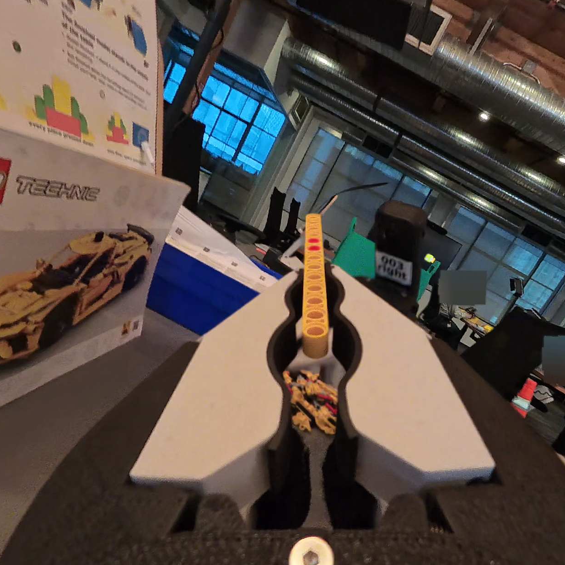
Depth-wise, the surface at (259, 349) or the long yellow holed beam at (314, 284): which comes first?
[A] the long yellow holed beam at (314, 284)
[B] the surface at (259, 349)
[B]
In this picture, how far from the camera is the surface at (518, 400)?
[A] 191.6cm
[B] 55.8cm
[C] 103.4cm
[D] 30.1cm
[A]
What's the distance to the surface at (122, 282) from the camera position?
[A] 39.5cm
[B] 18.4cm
[A]
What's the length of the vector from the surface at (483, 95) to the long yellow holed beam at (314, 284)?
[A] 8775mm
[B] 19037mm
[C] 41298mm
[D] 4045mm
[D]
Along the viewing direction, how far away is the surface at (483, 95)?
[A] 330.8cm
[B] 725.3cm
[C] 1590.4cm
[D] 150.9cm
[A]
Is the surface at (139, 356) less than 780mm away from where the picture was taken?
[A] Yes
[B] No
[A]
